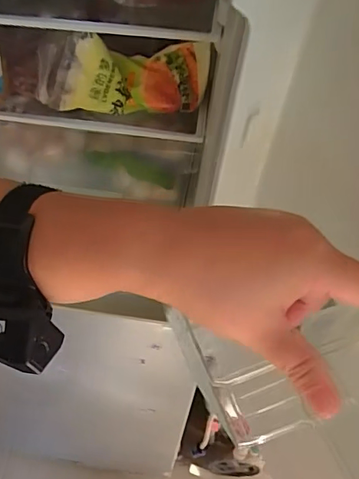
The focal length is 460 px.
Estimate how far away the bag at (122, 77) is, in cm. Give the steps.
Endpoints: (37, 70), (207, 83)
Actual size ≈ 25.9 cm
Size in pixels = √((207 − 37)² + (83 − 70)²) = 170 px
Depth = focal length × actual size / size in pixels = 460 × 25.9 / 170 = 70.1 cm
